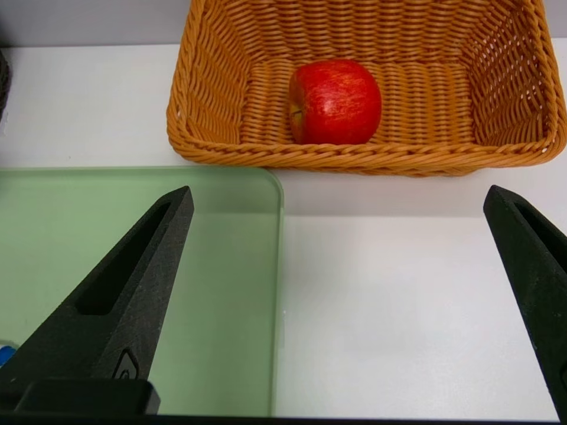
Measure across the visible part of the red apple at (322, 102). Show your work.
Actual size ~ 7.6 cm
Edges: (289, 102), (381, 102)
Apparent size = 381 - 289 = 92 px
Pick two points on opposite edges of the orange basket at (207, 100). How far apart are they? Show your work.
Actual size ~ 29.6 cm
Edges: (171, 88), (561, 88)
Apparent size = 561 - 171 = 390 px
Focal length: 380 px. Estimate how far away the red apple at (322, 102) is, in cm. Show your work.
Depth = focal length * actual size / apparent size = 380 * 7.6 / 92 = 31.4 cm
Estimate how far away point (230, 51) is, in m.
0.37
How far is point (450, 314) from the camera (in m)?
0.31
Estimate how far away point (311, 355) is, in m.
0.31
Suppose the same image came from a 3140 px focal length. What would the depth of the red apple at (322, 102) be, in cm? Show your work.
Depth = focal length * actual size / apparent size = 3140 * 7.6 / 92 = 259.4 cm
